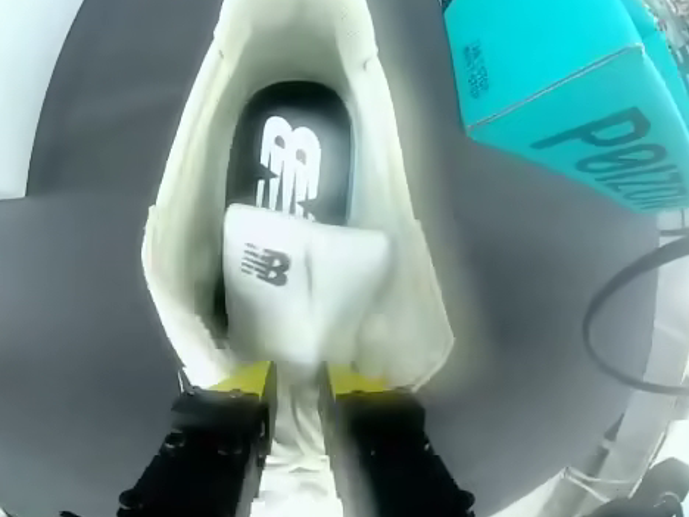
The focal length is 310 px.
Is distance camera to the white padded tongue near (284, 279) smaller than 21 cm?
Yes.
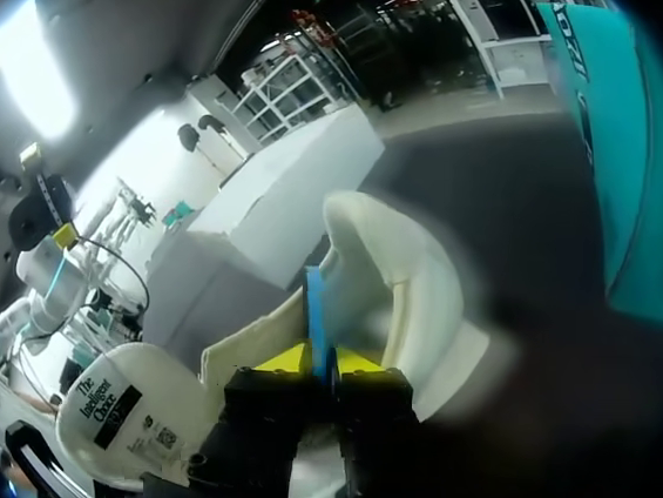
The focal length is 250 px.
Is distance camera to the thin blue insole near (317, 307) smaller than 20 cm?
Yes.
